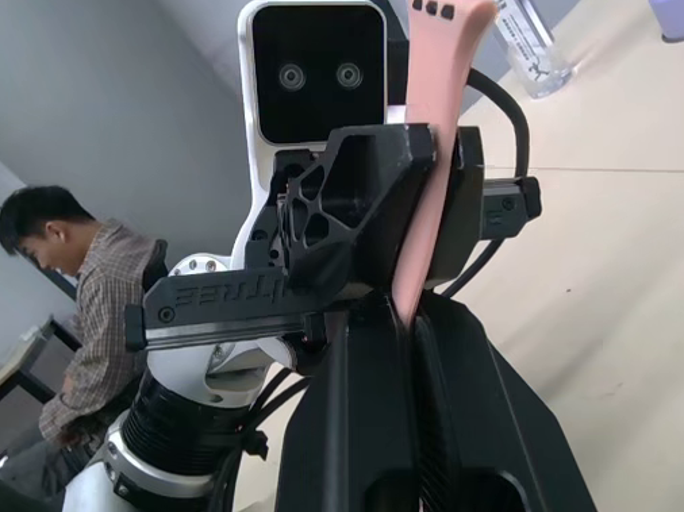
Tell me the distance from the viewpoint to the point at (334, 91). In millimetres, please. Format: JSON
Answer: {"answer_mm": 174}
Report the depth value at the point at (608, 41). In millimetres, please. Format: JSON
Answer: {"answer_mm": 609}
How far away from the viewer does the point at (138, 459) sit, in millimetres? Format: JSON
Answer: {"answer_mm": 258}
How much more distant than the point at (380, 41) is the point at (81, 361), in millimetres? Format: JSON
Answer: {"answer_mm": 978}
